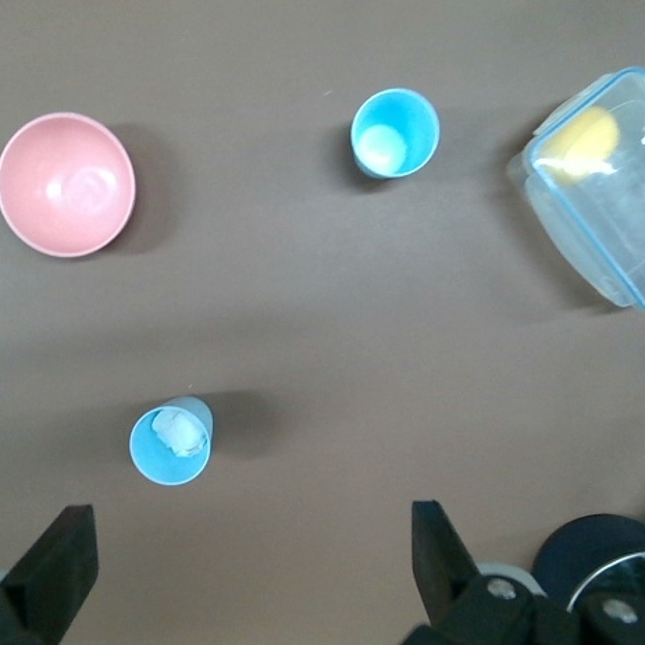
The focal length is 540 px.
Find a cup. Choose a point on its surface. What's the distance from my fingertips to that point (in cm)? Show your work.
Where the fingertips would meet: pixel (255, 509), depth: about 16.4 cm
Cup: pixel (394, 134), depth: about 55.0 cm
Ahead = object depth - fingertip depth = 55.0 - 16.4 = 38.6 cm
Right of the fingertips: about 11.6 cm
Down from the fingertips: about -24.4 cm
Straight-line distance = sqrt(ahead^2 + right^2 + down^2) = sqrt(38.6^2 + 11.6^2 + (-24.4)^2) = 47.1 cm
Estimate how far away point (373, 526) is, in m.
0.596
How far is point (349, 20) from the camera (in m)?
0.542
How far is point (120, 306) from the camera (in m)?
0.577
